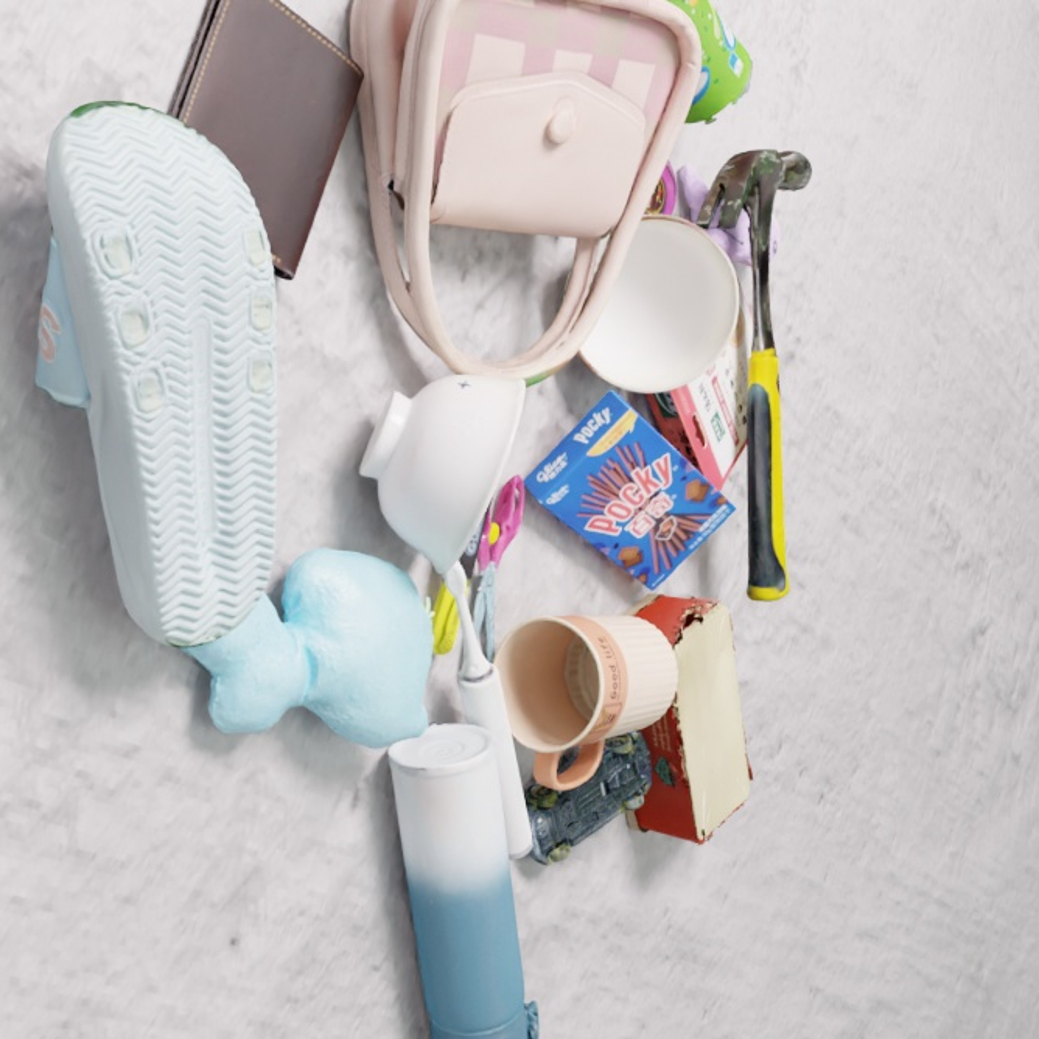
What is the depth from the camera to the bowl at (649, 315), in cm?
94.0
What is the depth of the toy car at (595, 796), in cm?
97.4
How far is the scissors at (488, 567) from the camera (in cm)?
89.6
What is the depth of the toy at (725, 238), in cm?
106.2
